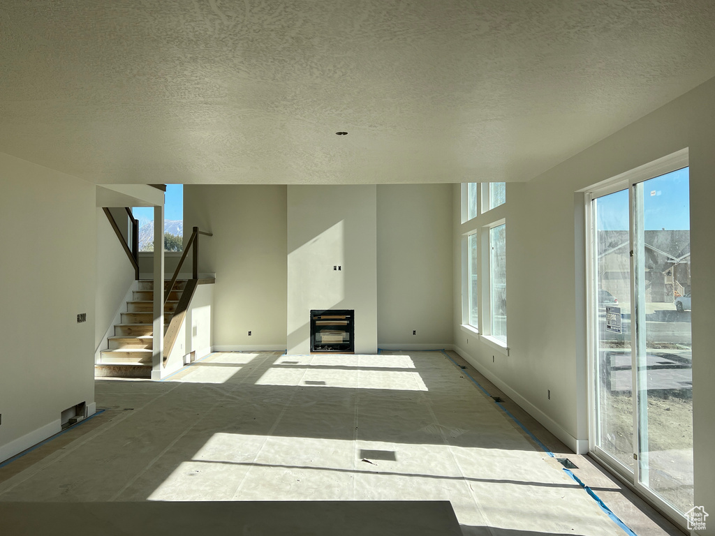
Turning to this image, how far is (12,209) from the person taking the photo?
3.91 metres

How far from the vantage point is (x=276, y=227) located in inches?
364

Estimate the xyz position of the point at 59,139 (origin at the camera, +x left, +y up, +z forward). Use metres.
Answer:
(2.22, 0.95, 3.40)

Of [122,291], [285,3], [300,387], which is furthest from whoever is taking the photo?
[122,291]

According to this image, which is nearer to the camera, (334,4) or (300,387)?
(334,4)

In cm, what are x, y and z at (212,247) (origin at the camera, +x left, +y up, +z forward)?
(293, 42, 923)

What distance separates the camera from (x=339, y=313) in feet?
29.3

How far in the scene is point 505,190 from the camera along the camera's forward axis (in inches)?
234

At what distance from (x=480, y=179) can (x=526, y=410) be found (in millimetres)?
2654

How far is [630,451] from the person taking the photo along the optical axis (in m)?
3.41

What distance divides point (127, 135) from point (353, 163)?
1906 millimetres

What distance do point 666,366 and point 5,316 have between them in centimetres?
505

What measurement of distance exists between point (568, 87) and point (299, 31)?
1486 millimetres

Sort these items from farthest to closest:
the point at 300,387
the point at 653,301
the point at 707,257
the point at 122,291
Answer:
the point at 122,291
the point at 300,387
the point at 653,301
the point at 707,257

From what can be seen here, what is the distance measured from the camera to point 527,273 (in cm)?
519

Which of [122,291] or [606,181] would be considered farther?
[122,291]

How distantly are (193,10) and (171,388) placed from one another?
18.5ft

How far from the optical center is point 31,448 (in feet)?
13.4

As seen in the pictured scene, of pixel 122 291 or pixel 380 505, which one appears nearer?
pixel 380 505

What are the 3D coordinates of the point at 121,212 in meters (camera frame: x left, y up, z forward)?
(4.73, 1.12, 9.19)

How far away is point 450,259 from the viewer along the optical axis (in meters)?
9.52

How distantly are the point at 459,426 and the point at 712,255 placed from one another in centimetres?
295

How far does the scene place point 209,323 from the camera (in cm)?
895
